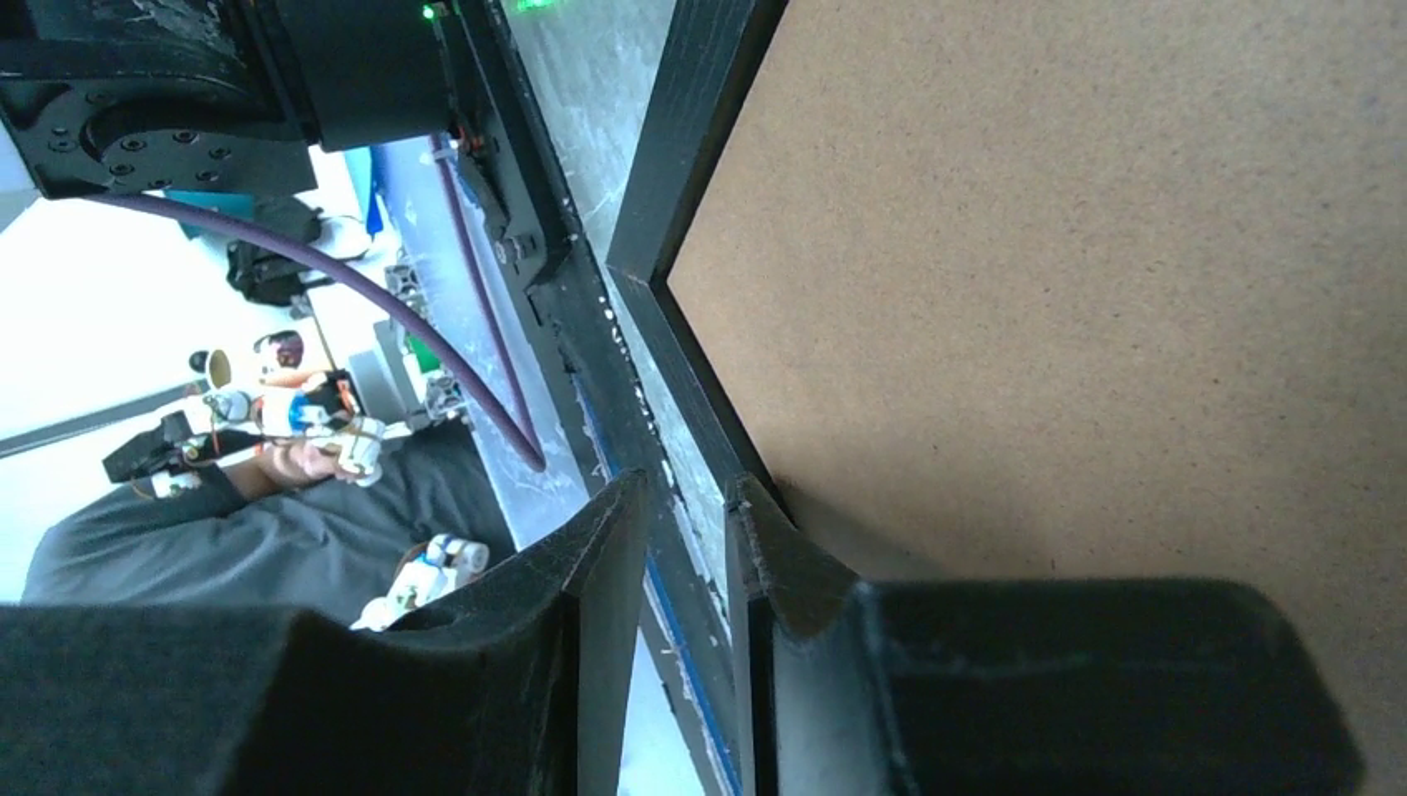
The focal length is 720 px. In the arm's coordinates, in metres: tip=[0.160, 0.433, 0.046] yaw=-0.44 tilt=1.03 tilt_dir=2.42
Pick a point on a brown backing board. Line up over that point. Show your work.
Brown backing board: at (1037, 281)
Spot straight below the gripper: (748, 460)
Gap right in the image ≈ 0.053 m
Gap up in the image ≈ 0.066 m
Image right, in the arm's axes = (cos(yaw), sin(yaw)) = (cos(-0.44), sin(-0.44)) = (0.905, -0.426)
Image up, in the arm's axes = (-sin(yaw), cos(yaw)) = (0.426, 0.905)
Move = gap right × image right + gap up × image up = 0.053 × (0.905, -0.426) + 0.066 × (0.426, 0.905) = (0.076, 0.037) m
New position = tip + move = (0.160, 0.433) + (0.076, 0.037) = (0.236, 0.470) m
Distance to move = √(0.076² + 0.037²) = 0.085 m
Lined up to begin with (within 0.02 m)? 0.085 ≥ 0.02, so no
